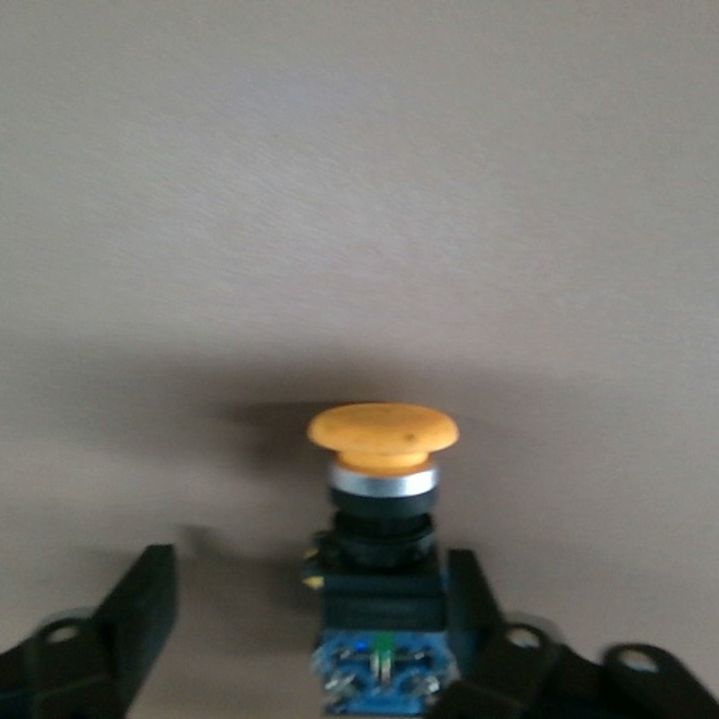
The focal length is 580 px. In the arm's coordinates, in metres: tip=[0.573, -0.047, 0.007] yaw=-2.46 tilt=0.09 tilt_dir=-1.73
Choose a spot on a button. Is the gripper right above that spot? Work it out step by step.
Button: pixel (382, 435)
Going straight down, the gripper lands at: (314, 572)
Error right in the image: about 0.018 m
Error up in the image: about 0.042 m
Image right, in the arm's axes = (cos(yaw), sin(yaw)) = (cos(-2.46), sin(-2.46)) = (-0.777, -0.630)
Image up, in the arm's axes = (-sin(yaw), cos(yaw)) = (0.630, -0.777)
Move = error right * image right + error up * image up = 0.018 * (-0.777, -0.630) + 0.042 * (0.630, -0.777) = (0.012, -0.044) m
Goal = tip + move = (0.573, -0.047) + (0.012, -0.044) = (0.585, -0.091) m
Length of the move = sqrt(0.012^2 + (-0.044)^2) = 0.046 m
Lined up (within 0.02 m)? 0.046 >= 0.02, so no
